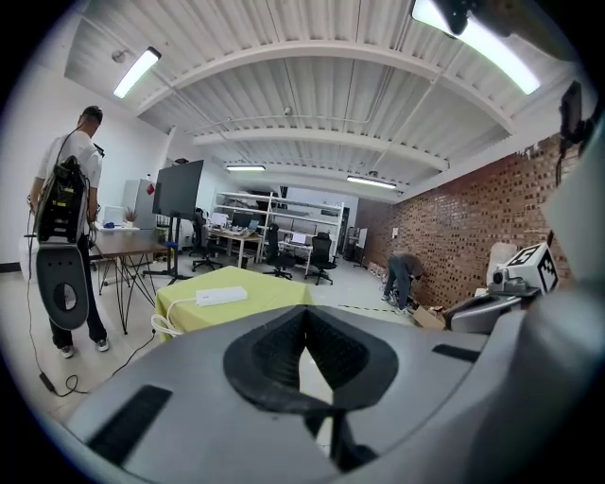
[request] For this image, determine the depth of point x=233, y=124. Use metres.
[reply] 2.2 m
[request] Point x=379, y=165 — depth (metres)?
[reply] 2.9 m
[request] Camera distance of point x=327, y=117 (metres)?
[reply] 1.8 m
[request] How much distance separates the camera from point x=420, y=264 (metres)?
[reply] 2.1 m
[request] Which is the more faraway one, point x=220, y=118 or point x=428, y=239?
[reply] Point x=428, y=239
[request] Is point x=267, y=174 less than 6 m from the camera? (Y/N)
[reply] Y
[request] Checking: how far is point x=428, y=239 from point x=233, y=124 (metres)?
[reply] 4.5 m
